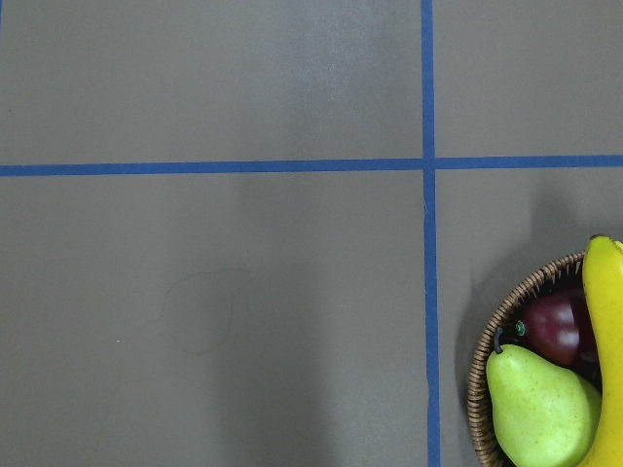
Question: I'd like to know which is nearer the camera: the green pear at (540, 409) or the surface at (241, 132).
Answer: green pear at (540, 409)

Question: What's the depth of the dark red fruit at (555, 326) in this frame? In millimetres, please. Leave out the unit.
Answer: 307

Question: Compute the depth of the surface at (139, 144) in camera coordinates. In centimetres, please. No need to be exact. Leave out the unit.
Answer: 40

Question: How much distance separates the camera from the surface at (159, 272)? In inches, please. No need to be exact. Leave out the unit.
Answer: 15

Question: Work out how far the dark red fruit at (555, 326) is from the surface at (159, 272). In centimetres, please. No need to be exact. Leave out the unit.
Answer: 31

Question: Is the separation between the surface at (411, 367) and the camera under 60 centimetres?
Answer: yes

